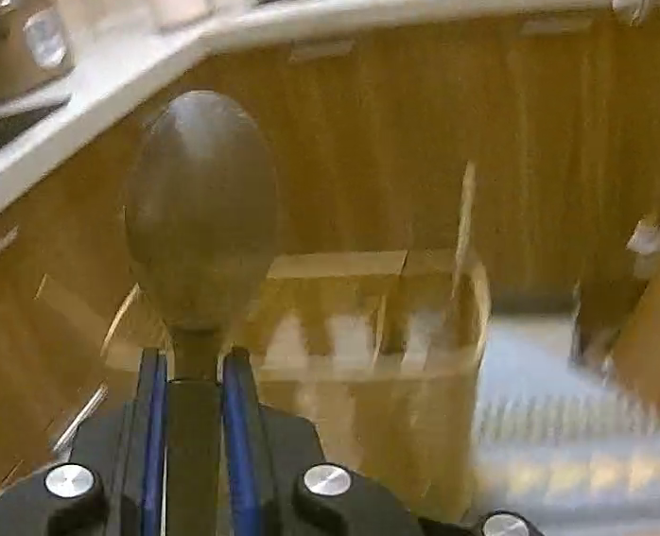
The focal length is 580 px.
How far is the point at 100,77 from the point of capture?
3.598ft

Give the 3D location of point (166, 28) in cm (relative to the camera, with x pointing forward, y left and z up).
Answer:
(135.2, 39.8, 61.2)

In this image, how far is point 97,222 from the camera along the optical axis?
949 millimetres

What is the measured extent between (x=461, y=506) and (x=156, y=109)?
0.98 m

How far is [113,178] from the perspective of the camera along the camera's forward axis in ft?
3.22

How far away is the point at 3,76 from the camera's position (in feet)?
3.73

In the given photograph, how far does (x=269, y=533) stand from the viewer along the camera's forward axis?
0.08m

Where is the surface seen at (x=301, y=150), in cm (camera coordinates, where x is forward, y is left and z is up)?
(135.3, 6.4, 27.5)

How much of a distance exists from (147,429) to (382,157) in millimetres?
1260

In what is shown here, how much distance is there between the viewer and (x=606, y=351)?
121.6cm

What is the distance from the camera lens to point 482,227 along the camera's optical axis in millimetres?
1352

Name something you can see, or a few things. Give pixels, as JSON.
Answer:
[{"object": "slatted wooden basket", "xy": [388, 361]}, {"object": "spoon", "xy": [199, 238]}]

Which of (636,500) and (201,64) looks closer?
(636,500)

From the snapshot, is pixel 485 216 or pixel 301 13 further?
pixel 485 216

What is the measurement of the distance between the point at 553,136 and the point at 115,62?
97.9cm

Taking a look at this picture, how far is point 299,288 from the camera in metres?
0.33

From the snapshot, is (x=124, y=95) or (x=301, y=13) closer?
(x=124, y=95)

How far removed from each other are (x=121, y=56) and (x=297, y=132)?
0.46 meters
